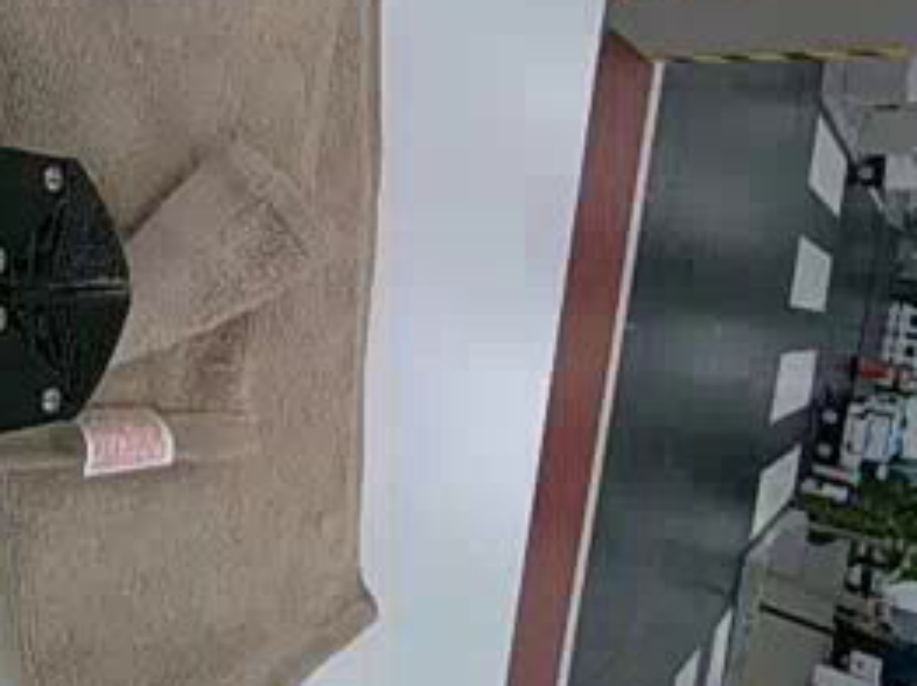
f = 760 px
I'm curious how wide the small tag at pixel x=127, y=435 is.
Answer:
I'd put it at 18 mm.
